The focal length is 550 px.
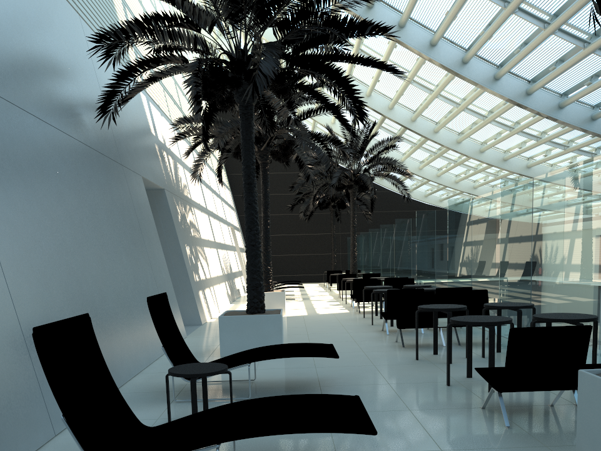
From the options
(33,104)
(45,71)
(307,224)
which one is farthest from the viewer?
(307,224)

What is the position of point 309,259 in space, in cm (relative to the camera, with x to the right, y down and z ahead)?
(58, 208, 3374)

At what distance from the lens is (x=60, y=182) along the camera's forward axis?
6671 mm

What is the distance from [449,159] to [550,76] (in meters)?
10.6

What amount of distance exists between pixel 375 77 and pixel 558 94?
607cm

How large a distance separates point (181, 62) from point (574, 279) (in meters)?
6.62

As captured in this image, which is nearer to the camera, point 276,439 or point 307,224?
point 276,439

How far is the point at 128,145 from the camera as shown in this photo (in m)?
10.7

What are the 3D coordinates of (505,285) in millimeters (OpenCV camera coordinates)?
(3230, 941, 8566)

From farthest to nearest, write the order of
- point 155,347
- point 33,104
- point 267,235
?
1. point 267,235
2. point 155,347
3. point 33,104

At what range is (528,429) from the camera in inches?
174

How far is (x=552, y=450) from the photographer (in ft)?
12.8

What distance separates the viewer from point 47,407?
4.65 metres

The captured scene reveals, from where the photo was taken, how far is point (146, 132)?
12.7m

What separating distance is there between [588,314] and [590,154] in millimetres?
14165

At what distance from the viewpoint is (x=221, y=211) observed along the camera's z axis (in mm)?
24449

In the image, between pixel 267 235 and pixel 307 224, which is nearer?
pixel 267 235

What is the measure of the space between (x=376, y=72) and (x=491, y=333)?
14.6 meters

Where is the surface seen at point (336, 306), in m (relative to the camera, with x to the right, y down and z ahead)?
(1.10, 2.50, 16.70)

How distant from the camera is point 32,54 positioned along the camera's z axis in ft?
23.3

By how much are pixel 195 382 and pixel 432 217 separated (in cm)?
1070

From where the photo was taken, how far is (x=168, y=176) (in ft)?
45.9

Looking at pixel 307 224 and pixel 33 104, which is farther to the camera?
pixel 307 224
